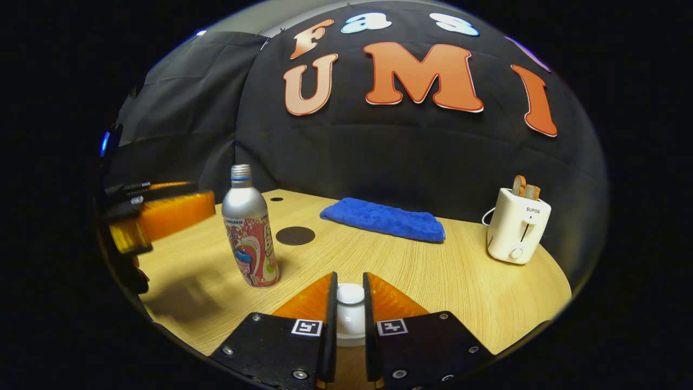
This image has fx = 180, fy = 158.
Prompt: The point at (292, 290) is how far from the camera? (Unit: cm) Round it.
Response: 21 cm

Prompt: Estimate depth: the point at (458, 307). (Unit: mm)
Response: 163 mm

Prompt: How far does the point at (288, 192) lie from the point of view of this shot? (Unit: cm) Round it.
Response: 77 cm

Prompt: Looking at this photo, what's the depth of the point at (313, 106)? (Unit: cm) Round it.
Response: 57 cm

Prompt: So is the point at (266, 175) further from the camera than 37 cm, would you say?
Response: Yes

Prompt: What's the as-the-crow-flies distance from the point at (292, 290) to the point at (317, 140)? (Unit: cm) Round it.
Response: 57 cm

